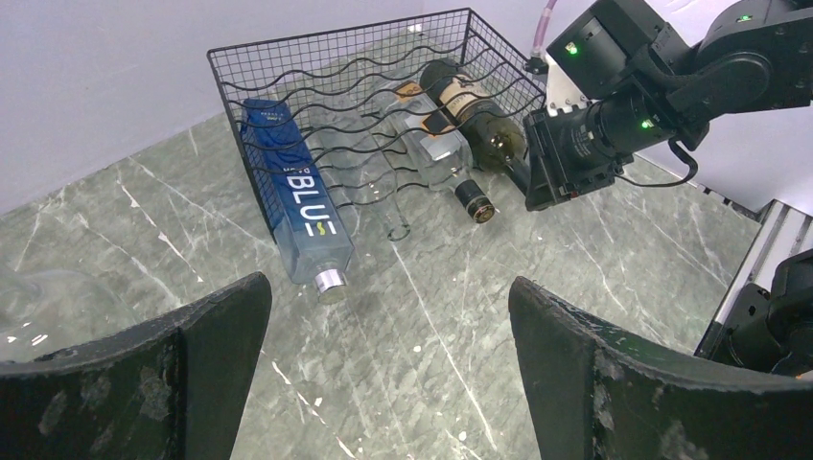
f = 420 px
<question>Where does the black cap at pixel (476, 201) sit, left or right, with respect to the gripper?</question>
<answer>Right.</answer>
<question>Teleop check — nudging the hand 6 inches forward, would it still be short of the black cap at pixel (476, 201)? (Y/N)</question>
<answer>Y.</answer>
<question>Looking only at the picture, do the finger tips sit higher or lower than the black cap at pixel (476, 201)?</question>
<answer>Lower.</answer>
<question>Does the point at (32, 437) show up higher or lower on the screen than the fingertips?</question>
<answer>Lower.</answer>
